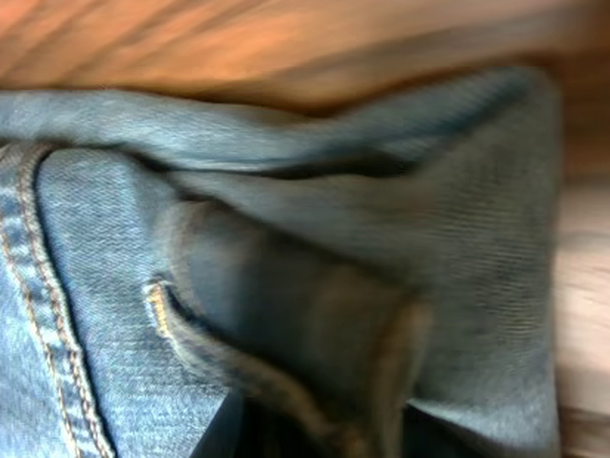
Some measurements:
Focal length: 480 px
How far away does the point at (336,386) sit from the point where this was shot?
Roughly 9.0 cm from the viewpoint.
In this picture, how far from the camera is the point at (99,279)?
Roughly 10.9 cm.
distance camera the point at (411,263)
8.2 cm or so.
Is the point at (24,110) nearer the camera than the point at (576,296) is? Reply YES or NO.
NO
